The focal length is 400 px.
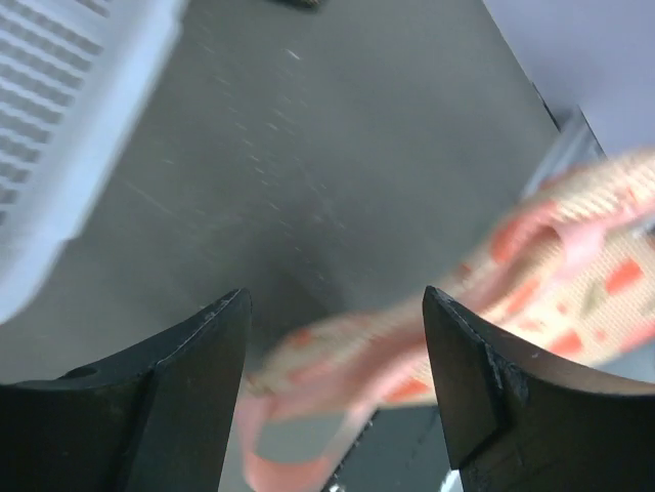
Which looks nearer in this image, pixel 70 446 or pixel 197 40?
pixel 70 446

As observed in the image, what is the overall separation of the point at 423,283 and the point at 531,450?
38.2 cm

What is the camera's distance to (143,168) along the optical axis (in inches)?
12.34

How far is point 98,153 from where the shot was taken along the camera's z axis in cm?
20.5

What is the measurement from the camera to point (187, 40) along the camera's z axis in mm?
343

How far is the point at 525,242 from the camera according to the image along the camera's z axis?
15.0 cm

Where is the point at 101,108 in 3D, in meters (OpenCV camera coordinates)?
(-0.122, -0.073, 0.209)

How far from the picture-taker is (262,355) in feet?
1.13

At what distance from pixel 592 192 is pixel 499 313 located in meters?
0.07

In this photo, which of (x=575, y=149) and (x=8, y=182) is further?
(x=575, y=149)

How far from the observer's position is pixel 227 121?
352 mm

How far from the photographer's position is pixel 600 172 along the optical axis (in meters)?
0.15

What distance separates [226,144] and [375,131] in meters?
0.17

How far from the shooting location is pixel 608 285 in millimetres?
215

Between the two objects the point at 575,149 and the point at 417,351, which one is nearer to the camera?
the point at 417,351

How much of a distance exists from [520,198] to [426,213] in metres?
0.18

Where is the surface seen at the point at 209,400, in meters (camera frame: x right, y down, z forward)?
(-0.032, 0.039, 0.102)
